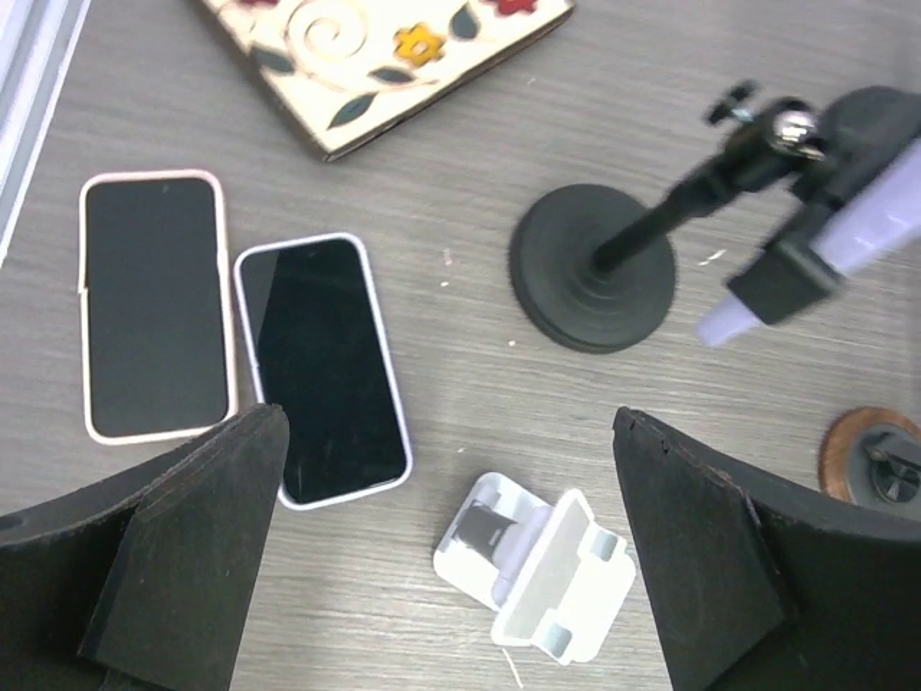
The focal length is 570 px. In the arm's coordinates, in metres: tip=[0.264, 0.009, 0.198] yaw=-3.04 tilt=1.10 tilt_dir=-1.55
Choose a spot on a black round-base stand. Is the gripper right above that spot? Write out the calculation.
Black round-base stand: at (593, 310)
Going straight down, the gripper lands at: (399, 448)
Error right in the image ≈ 0.116 m
Error up in the image ≈ 0.083 m
Image right, in the arm's axes = (cos(yaw), sin(yaw)) = (cos(-3.04), sin(-3.04)) = (-0.995, -0.101)
Image up, in the arm's axes = (-sin(yaw), cos(yaw)) = (0.101, -0.995)
Move = error right × image right + error up × image up = 0.116 × (-0.995, -0.101) + 0.083 × (0.101, -0.995) = (-0.107, -0.094) m
Target = tip + move = (0.264, 0.009) + (-0.107, -0.094) = (0.157, -0.085) m
Length of the move = √((-0.107)² + (-0.094)²) = 0.142 m
Lined up (within 0.02 m)? 0.142 ≥ 0.02, so no
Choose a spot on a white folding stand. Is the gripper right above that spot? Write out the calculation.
White folding stand: at (554, 576)
Going straight down, the gripper lands at: (399, 448)
Error right in the image ≈ 0.062 m
Error up in the image ≈ -0.058 m
Image right, in the arm's axes = (cos(yaw), sin(yaw)) = (cos(-3.04), sin(-3.04)) = (-0.995, -0.101)
Image up, in the arm's axes = (-sin(yaw), cos(yaw)) = (0.101, -0.995)
Move = error right × image right + error up × image up = 0.062 × (-0.995, -0.101) + (-0.058) × (0.101, -0.995) = (-0.068, 0.051) m
Target = tip + move = (0.264, 0.009) + (-0.068, 0.051) = (0.196, 0.060) m
Length of the move = √((-0.068)² + 0.051²) = 0.085 m
Lined up (within 0.02 m)? 0.085 ≥ 0.02, so no
